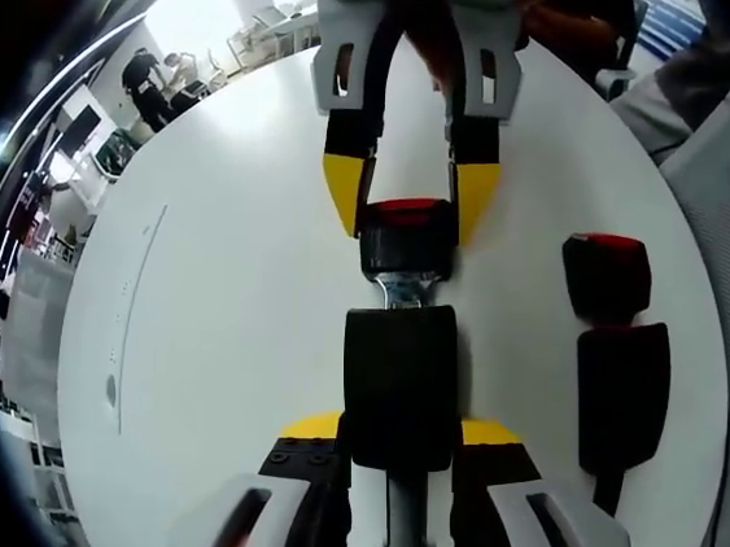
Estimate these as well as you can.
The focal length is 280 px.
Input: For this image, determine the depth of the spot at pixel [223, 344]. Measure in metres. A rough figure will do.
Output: 0.17 metres
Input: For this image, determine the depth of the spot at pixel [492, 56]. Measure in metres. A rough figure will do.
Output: 0.09 metres
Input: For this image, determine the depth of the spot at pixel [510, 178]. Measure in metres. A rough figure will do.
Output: 0.16 metres
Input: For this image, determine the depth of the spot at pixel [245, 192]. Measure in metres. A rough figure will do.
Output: 0.23 metres
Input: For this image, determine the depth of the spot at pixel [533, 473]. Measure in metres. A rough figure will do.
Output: 0.05 metres
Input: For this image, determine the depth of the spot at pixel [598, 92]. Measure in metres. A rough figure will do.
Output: 0.18 metres
